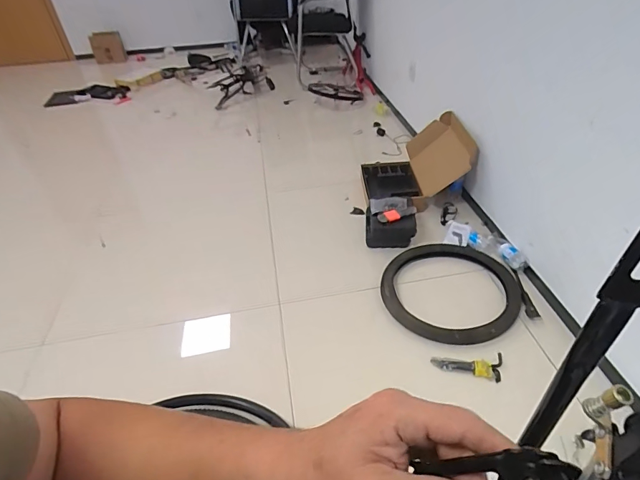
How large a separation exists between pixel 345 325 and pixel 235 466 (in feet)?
4.129

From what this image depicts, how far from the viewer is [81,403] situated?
1.163ft

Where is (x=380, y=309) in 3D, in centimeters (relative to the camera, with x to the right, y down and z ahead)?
(22.2, 25.2, 146.7)

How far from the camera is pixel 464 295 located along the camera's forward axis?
1.400m

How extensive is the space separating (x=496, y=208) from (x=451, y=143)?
0.391 metres

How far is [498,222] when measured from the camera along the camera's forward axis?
163.0 cm

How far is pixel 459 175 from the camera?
168.8cm

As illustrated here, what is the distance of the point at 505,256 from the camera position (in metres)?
1.492

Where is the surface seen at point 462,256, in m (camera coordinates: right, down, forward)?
(0.554, 0.062, 1.560)

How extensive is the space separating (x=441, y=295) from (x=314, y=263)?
33.40 inches

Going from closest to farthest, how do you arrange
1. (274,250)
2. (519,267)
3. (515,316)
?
1. (515,316)
2. (519,267)
3. (274,250)

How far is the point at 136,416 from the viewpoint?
33.4 centimetres

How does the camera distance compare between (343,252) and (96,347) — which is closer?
(96,347)

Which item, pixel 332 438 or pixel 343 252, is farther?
pixel 343 252

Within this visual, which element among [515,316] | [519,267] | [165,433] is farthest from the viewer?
[519,267]

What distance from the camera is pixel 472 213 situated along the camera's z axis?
175.4 cm

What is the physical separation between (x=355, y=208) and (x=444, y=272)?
1.881ft

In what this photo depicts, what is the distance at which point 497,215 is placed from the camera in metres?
1.640

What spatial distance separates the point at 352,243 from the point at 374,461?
1788 millimetres

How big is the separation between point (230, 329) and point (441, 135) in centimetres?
128.4

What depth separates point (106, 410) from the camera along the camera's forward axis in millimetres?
350

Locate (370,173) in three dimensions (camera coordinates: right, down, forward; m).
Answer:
(0.259, -0.334, 2.072)

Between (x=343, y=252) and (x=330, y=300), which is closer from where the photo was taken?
(x=330, y=300)
